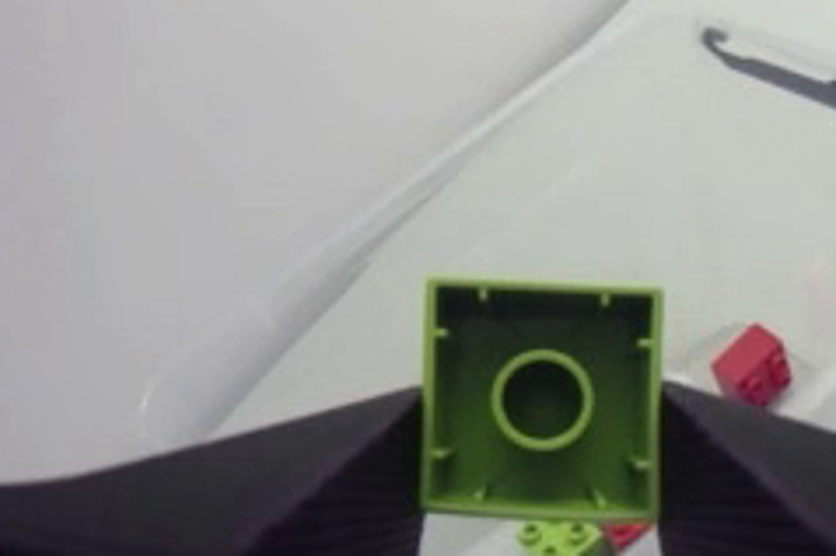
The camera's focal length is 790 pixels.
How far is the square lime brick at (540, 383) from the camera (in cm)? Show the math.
Real size ≈ 3.2 cm
Endpoints: (535, 523), (544, 285)
Apparent size = √((544 - 535)² + (523 - 285)²) = 238 px
Distance = focal length · real size / apparent size = 790 · 3.2 / 238 = 10.6 cm
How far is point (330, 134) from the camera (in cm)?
54.5
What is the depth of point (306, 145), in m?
0.53
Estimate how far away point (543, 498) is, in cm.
10.0
